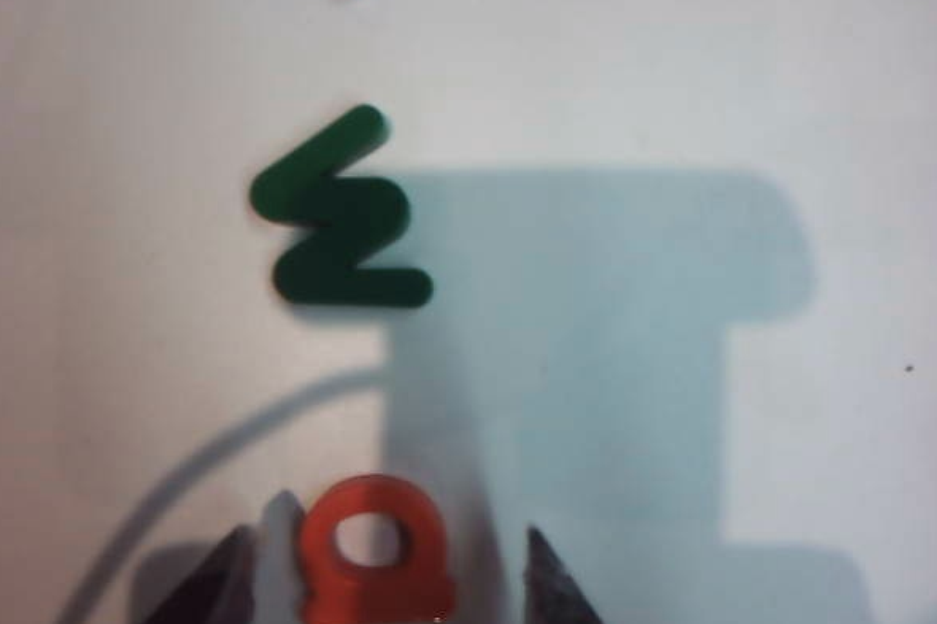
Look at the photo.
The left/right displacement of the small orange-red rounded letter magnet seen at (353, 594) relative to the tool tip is 0.007 meters to the left.
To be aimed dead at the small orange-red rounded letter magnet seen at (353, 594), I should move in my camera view down.
